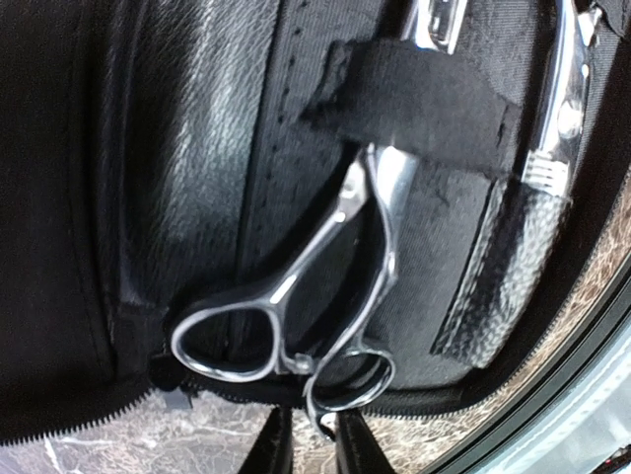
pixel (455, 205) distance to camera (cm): 6.8
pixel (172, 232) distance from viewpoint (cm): 6.0
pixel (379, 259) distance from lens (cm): 6.9
